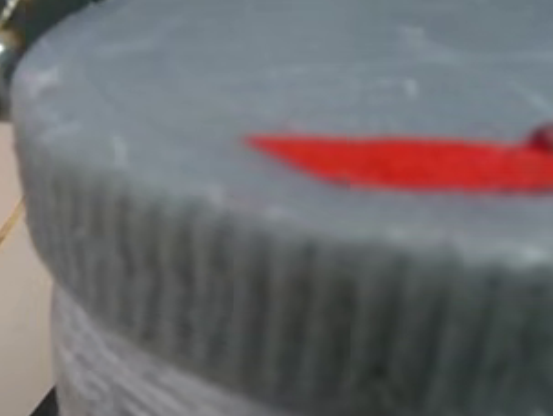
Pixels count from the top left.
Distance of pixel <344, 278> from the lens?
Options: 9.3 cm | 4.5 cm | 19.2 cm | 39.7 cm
4.5 cm
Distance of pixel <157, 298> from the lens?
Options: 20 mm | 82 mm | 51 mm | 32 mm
51 mm
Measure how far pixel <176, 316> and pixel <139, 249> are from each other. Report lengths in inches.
0.2 in
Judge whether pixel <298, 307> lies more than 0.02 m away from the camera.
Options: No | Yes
Yes
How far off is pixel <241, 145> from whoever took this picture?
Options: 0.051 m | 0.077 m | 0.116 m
0.051 m
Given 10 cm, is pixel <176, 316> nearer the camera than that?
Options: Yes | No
Yes
